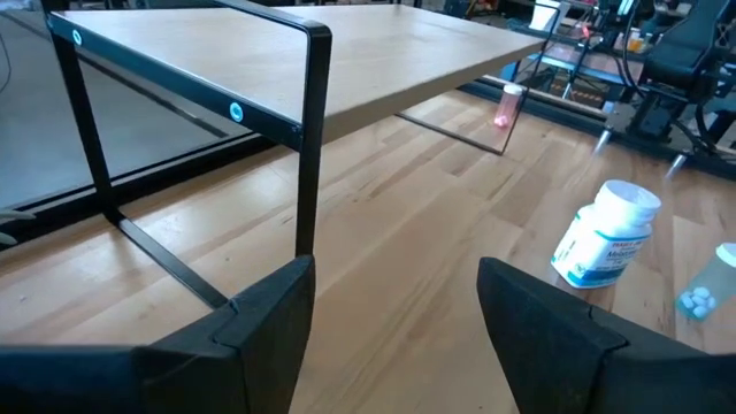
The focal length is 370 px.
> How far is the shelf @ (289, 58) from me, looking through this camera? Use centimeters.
20.1 cm
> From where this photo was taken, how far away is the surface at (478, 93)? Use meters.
0.703 m
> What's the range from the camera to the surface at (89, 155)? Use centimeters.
26.6 cm
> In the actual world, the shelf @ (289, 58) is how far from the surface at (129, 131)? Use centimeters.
227.3 cm
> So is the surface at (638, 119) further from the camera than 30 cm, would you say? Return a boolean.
true
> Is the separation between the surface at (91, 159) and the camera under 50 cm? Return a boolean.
true
